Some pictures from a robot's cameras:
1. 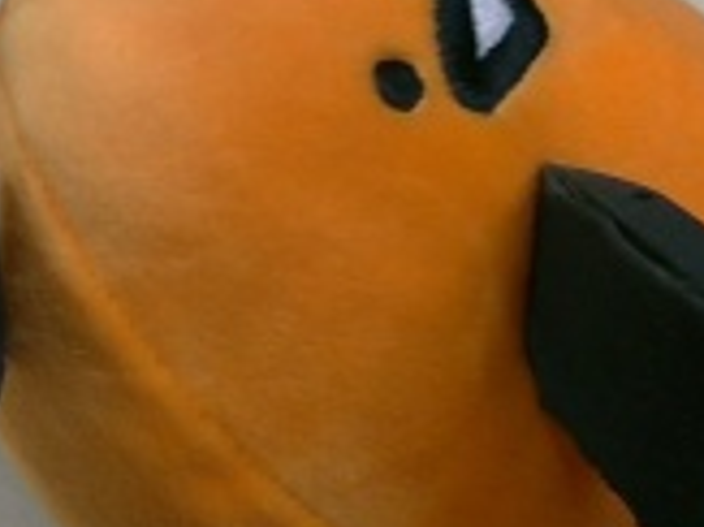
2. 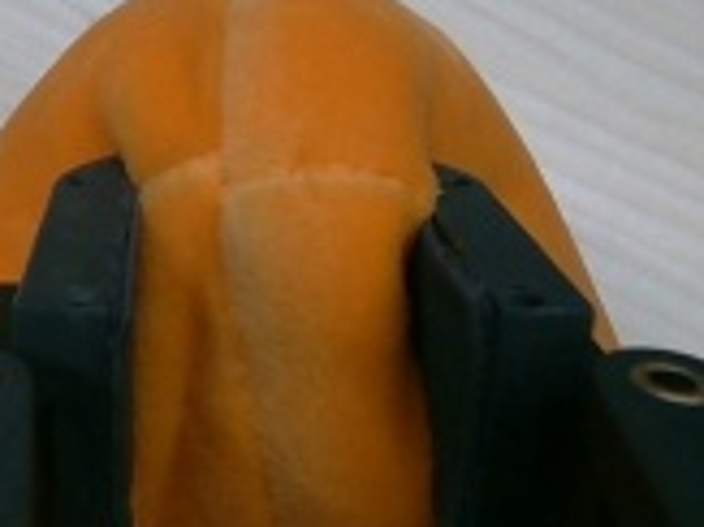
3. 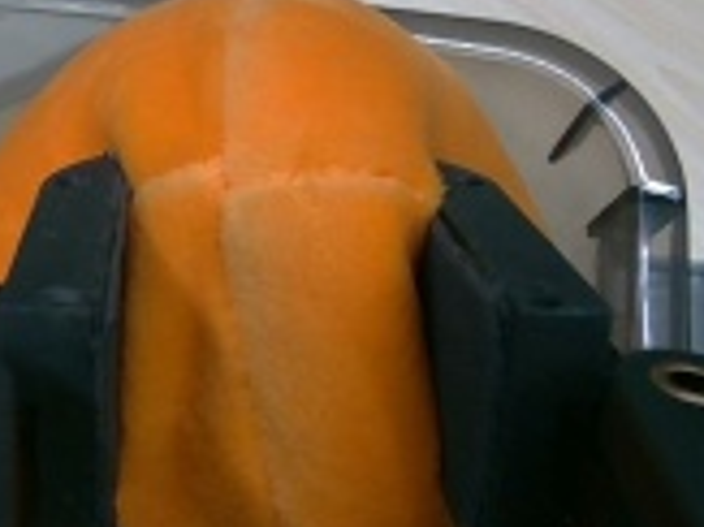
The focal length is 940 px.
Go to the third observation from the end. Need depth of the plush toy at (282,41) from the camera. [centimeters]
about 12.0 cm

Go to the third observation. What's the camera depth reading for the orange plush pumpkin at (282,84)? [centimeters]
about 9.8 cm

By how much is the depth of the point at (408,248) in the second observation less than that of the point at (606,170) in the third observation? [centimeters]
9.9 cm

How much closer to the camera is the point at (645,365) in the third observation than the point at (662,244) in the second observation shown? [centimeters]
19.6 cm

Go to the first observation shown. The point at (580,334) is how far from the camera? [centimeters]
about 9.7 cm

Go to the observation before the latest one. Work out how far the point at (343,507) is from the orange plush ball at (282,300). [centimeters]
about 2.0 cm

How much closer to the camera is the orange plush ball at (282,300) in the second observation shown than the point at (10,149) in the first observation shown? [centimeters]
2.2 cm

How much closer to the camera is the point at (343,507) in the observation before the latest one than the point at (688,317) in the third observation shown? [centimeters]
8.9 cm

